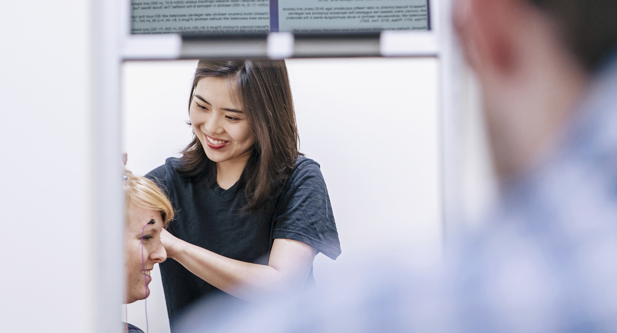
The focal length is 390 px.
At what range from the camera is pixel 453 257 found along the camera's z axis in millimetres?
613

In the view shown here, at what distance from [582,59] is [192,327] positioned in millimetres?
747

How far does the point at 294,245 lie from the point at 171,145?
0.86 feet

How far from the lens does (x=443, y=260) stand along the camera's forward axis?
0.61 meters

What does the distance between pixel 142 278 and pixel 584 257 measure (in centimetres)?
69

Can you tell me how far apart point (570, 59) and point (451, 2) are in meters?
0.20

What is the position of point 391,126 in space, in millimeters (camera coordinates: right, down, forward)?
(137, -66, 636)

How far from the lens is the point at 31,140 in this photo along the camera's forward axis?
59 centimetres

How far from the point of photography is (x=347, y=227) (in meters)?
0.63

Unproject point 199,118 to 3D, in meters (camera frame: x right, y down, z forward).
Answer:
(-0.18, -0.08, 0.64)

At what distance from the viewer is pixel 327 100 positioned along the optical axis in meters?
0.64

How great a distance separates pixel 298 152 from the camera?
0.64 meters

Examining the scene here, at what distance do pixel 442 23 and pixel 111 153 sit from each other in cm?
58

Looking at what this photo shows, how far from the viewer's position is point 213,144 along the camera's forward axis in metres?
0.64

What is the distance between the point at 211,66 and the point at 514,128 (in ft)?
1.65

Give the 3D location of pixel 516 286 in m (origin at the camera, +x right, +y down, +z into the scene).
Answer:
(0.31, 0.18, 0.57)

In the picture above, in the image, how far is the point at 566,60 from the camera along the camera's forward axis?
602 millimetres

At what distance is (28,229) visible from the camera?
23.2 inches
